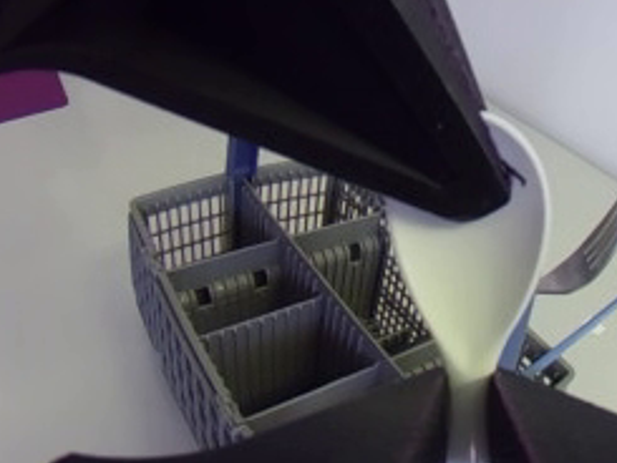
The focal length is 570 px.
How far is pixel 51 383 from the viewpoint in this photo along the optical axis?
1.185 ft

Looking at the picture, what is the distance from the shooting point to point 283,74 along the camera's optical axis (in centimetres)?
8.1

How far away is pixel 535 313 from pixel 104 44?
440 mm

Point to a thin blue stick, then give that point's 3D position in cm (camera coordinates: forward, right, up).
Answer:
(580, 333), at (24.0, 12.4, -4.8)

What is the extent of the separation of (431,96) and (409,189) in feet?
0.060

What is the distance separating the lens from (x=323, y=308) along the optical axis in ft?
0.951

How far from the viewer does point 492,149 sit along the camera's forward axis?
0.276 feet

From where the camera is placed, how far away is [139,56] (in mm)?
77

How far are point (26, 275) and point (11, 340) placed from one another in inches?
2.80

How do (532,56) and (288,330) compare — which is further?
(532,56)

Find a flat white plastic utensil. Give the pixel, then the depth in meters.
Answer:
[479,298], 0.094 meters

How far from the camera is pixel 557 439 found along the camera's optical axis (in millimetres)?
57

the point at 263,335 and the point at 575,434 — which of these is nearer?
the point at 575,434

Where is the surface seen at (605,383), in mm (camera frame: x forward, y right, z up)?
(385, 222, -120)

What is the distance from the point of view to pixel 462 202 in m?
0.090

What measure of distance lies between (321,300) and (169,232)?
0.118m

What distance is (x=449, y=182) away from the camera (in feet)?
0.286

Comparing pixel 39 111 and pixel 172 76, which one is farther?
pixel 39 111

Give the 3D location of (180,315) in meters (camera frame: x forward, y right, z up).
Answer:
(0.264, -0.062, -0.039)
